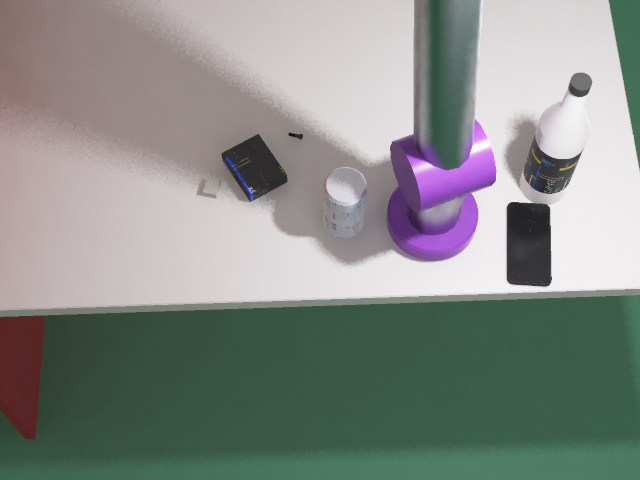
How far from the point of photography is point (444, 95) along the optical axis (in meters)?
1.455

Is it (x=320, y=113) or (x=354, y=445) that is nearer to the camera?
(x=320, y=113)

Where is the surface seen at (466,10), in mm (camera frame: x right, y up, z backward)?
(174, 273, -1338)

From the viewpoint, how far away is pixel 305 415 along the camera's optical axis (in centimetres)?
237.0

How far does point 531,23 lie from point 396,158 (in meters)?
0.497

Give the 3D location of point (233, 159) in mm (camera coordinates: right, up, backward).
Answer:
(-140, 130, -1824)

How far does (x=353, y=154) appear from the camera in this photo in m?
1.858

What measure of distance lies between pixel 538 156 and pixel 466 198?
139mm

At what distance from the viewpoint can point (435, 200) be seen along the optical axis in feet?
5.259

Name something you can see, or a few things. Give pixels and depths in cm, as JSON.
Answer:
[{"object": "phone", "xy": [529, 244], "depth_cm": 177.7}, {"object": "can", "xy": [344, 202], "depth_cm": 168.2}]

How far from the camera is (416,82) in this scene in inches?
58.02

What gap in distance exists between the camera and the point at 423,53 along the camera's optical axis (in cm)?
141.0

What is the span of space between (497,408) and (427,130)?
1016 millimetres

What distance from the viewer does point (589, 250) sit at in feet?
5.844

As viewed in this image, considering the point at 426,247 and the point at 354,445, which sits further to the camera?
the point at 354,445

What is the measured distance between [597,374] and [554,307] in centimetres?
17.3

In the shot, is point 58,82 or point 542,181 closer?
point 542,181

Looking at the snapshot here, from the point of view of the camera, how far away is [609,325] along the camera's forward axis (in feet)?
8.061
